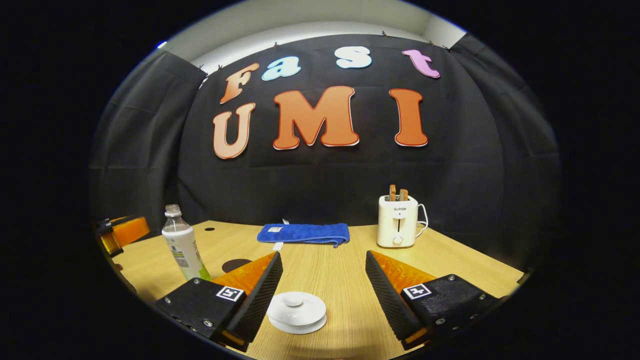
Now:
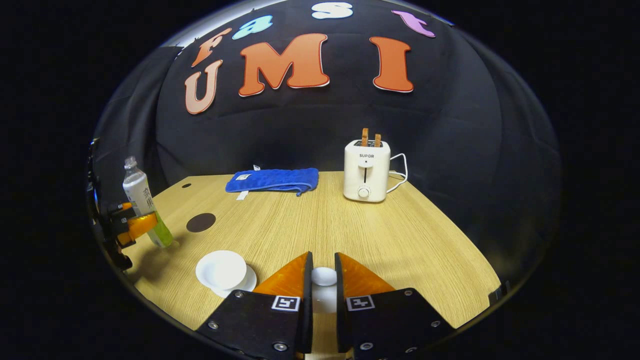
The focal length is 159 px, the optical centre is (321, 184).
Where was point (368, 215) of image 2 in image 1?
[404, 257]
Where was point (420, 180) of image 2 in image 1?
[438, 224]
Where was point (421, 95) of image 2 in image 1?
[434, 146]
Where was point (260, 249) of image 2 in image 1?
[315, 290]
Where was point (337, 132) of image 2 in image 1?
[363, 189]
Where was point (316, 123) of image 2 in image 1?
[347, 180]
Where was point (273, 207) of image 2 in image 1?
[314, 257]
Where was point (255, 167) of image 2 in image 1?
[284, 221]
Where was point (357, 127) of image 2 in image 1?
[383, 183]
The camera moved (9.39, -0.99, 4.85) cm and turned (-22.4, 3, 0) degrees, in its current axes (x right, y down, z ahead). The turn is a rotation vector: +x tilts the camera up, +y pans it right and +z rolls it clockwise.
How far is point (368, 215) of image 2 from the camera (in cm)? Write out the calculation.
Same point in image 1: (404, 257)
Lens distortion: too large to triangulate
Depth ≈ 37.7 cm
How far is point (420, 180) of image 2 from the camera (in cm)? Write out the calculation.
Same point in image 1: (438, 224)
Lens distortion: too large to triangulate
Depth ≈ 59.6 cm
